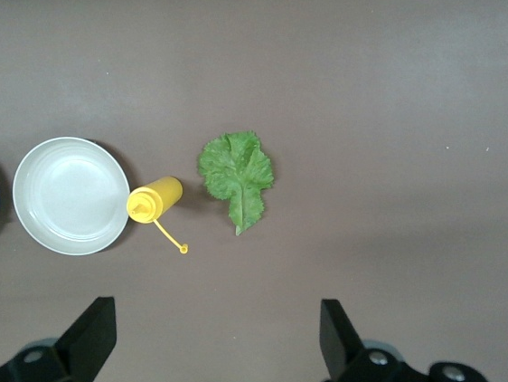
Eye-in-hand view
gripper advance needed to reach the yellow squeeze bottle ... 284 millimeters
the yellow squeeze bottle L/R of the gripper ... left
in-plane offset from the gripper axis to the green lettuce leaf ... right by 0 millimeters; up by 30 millimeters
